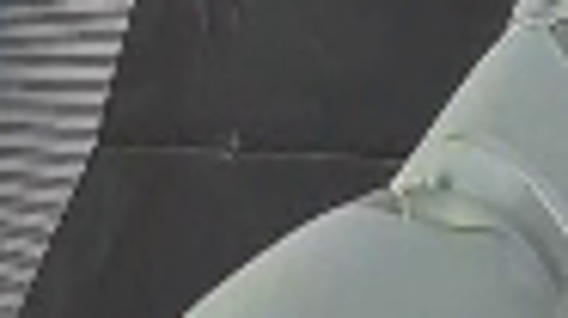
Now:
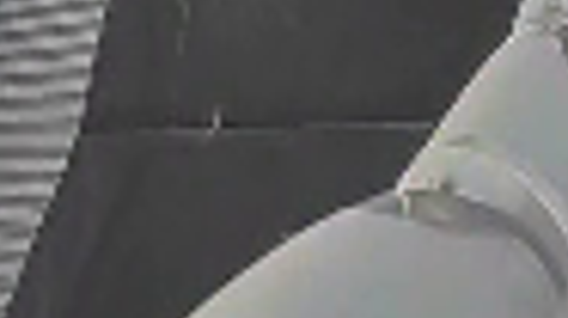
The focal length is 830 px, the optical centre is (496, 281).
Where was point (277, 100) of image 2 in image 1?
[295, 129]
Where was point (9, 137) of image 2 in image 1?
[26, 140]
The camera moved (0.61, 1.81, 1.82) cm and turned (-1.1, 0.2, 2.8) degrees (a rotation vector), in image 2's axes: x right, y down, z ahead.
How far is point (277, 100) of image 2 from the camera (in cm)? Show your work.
Same point in image 1: (295, 129)
Lens distortion: too large to triangulate
Depth ≈ 92.5 cm
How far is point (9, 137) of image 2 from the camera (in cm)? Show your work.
Same point in image 1: (26, 140)
Lens distortion: too large to triangulate
Depth ≈ 114.6 cm
